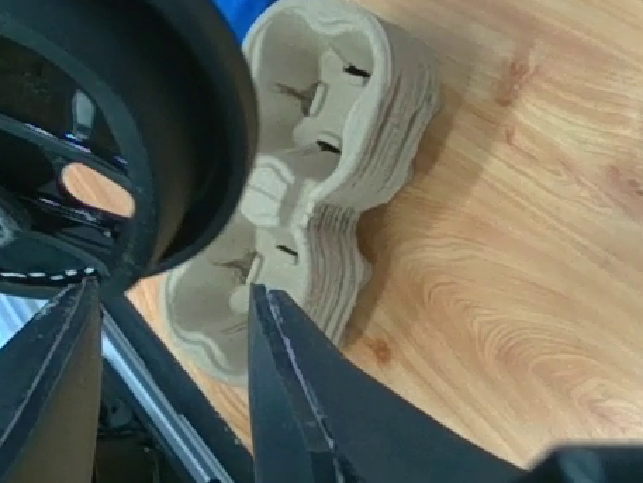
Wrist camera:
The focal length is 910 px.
The depth at the spot at column 365, row 231 is 0.56m.
Between the spot at column 185, row 172 and the spot at column 624, row 99, the one lying at greater depth is the spot at column 624, row 99.
The depth of the spot at column 185, row 331 is 0.53m.
The spot at column 227, row 407 sits 0.61m from the camera.
The camera is separated from the spot at column 604, row 372 by 0.47m.
